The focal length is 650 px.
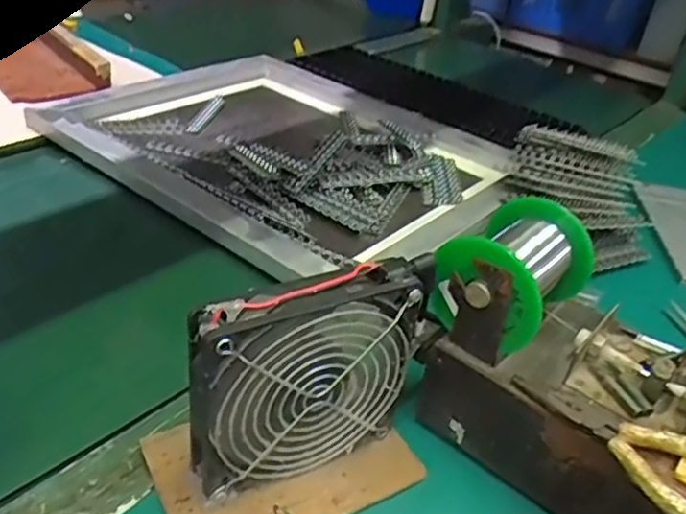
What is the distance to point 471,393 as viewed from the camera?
377mm

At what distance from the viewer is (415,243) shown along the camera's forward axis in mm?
575

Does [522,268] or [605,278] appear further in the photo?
[605,278]

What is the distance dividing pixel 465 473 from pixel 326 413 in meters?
0.111

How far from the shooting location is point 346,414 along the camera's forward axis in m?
0.362

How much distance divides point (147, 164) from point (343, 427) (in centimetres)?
38.4

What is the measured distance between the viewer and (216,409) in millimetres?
311

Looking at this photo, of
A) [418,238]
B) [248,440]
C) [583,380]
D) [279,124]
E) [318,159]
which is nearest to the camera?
[248,440]

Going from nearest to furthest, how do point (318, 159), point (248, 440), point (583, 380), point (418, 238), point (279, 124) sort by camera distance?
point (248, 440) → point (583, 380) → point (418, 238) → point (318, 159) → point (279, 124)

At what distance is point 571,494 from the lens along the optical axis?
0.355 meters

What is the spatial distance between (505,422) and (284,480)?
129mm

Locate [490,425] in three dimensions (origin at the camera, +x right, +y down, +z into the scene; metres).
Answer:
(0.086, 0.098, 0.377)

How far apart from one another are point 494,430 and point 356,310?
123 mm

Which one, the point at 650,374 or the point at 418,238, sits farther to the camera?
the point at 418,238

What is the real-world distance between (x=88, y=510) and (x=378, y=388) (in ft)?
0.554

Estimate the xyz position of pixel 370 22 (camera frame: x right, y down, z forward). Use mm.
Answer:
(55, -465, 1288)

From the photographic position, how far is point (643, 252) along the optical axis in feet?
2.033

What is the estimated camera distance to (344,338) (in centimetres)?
32.9

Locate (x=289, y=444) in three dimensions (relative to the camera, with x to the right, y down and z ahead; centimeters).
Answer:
(-2.9, 10.2, 35.2)

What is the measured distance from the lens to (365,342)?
336mm

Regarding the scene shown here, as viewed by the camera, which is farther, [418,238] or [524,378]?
[418,238]

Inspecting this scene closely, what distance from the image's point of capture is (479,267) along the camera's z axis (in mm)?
350

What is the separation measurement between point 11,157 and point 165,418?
1.414 feet
